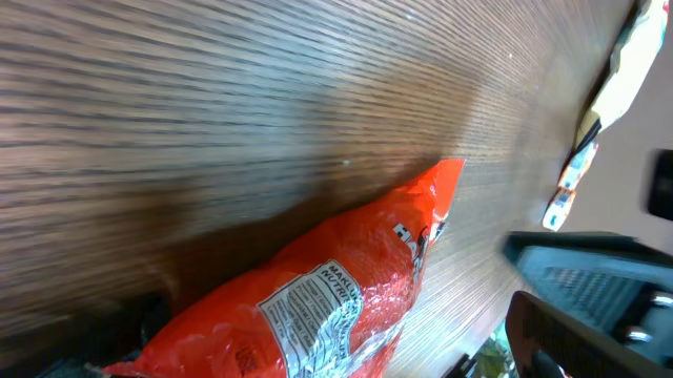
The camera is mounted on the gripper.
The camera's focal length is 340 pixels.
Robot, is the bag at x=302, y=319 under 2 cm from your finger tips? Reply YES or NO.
YES

